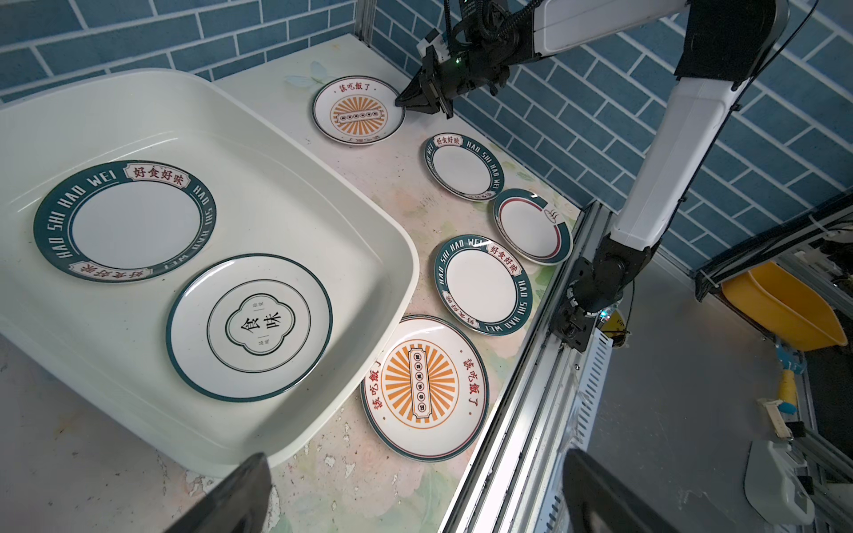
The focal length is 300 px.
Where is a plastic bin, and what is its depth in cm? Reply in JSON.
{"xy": [285, 176], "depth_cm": 46.6}
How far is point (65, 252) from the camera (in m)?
0.342
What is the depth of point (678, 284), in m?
0.700
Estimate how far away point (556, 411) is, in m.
0.463
